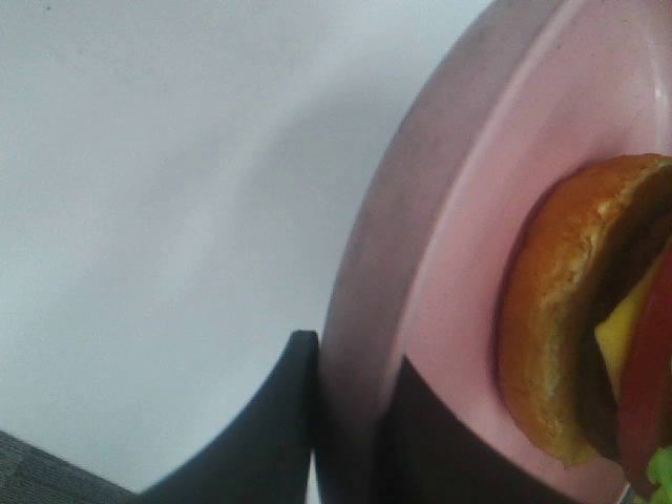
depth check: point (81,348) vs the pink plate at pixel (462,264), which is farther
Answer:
Point (81,348)
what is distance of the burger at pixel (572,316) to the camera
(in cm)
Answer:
13.6 cm
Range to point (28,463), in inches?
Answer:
8.6 in
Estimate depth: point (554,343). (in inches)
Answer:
5.4 in
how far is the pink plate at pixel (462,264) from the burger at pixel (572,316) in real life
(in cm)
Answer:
3.1 cm
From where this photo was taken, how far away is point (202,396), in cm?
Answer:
26.5 cm
